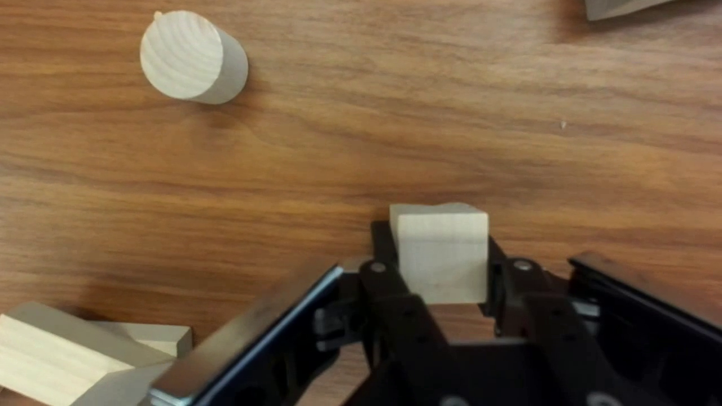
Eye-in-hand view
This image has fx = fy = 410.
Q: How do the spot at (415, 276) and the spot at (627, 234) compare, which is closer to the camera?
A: The spot at (415, 276)
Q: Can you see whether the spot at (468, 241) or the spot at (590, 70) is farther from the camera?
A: The spot at (590, 70)
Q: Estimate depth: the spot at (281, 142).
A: 183 millimetres
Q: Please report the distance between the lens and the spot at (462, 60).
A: 174 millimetres
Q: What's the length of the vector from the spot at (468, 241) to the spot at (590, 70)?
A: 93 millimetres
